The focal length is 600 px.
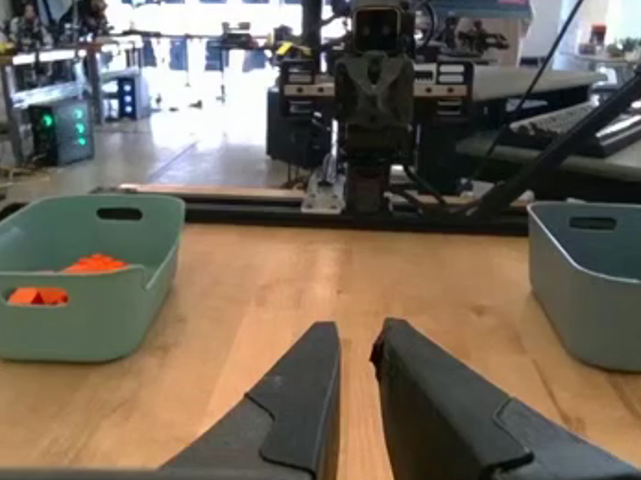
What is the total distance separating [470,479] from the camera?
6.2cm

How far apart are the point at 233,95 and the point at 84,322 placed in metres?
5.337

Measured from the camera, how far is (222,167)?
447.5 cm

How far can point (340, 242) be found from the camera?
0.708 metres

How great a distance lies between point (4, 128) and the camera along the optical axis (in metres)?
4.870

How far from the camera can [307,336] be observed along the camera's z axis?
0.322ft

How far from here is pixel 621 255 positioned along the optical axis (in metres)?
0.601

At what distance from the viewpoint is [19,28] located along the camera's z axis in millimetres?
4706

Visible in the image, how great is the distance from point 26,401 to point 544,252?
16.75 inches

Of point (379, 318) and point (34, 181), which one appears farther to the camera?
point (34, 181)

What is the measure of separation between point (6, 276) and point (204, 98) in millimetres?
5303

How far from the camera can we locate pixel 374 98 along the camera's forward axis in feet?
1.817

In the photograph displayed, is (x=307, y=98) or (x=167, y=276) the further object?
(x=307, y=98)

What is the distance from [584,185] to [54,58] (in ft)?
16.072

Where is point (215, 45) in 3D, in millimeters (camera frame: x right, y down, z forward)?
(-887, -1632, 5010)

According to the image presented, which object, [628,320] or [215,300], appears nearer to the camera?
[628,320]

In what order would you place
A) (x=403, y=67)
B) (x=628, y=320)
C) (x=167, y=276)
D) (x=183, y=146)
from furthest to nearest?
(x=183, y=146), (x=403, y=67), (x=167, y=276), (x=628, y=320)

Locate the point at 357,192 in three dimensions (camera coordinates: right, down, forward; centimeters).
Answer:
(4.6, -6.0, 76.5)

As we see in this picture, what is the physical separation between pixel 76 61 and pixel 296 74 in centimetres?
512.6

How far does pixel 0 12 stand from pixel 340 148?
199.62 inches

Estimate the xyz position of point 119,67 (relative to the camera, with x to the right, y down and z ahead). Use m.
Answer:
(-1.806, -1.546, 5.308)

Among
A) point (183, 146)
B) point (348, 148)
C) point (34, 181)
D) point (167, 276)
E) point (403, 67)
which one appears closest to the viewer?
point (167, 276)

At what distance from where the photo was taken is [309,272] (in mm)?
625
